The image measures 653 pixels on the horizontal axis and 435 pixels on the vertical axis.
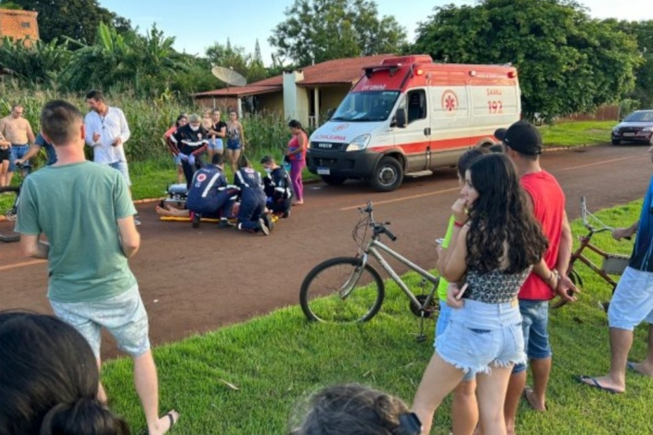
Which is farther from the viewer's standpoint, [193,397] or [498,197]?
[193,397]

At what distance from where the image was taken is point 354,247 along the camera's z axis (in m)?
7.59

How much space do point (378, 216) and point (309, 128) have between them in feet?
42.4

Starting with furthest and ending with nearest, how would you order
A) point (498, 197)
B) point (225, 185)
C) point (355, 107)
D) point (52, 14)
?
point (52, 14) > point (355, 107) > point (225, 185) > point (498, 197)

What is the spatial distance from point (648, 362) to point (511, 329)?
2.14 m

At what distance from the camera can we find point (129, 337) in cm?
304

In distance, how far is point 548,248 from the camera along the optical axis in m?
2.86

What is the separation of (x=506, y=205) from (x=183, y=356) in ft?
9.02

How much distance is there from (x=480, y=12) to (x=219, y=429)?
21791 millimetres

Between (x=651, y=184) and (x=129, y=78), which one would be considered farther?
(x=129, y=78)

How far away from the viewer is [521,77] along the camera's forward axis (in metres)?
20.8

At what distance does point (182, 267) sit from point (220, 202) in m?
2.22

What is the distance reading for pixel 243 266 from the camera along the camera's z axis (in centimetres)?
673

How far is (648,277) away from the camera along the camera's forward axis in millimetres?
3719

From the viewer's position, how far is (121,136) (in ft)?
28.1

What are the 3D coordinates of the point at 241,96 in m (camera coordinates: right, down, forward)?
(-4.55, -6.45, 29.12)

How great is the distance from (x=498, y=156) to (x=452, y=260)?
53 cm

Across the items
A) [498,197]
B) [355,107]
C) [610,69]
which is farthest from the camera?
[610,69]

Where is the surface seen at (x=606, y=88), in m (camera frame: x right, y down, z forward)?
(11.41, -5.25, 22.23)

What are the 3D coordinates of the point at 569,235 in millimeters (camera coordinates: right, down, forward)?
(1472, 108, 3301)

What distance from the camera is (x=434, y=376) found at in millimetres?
2719

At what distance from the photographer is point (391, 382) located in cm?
382

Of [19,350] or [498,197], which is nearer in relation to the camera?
[19,350]
